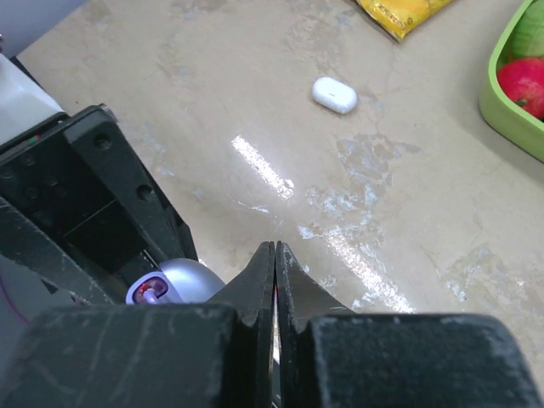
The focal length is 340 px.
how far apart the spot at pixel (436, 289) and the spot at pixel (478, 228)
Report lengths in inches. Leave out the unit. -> 3.9
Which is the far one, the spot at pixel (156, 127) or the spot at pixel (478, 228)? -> spot at pixel (156, 127)
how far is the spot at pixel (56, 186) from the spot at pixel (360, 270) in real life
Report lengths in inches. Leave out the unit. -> 14.1
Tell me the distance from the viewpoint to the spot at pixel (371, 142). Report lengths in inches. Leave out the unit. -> 18.6
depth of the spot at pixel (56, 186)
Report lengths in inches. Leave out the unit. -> 6.6
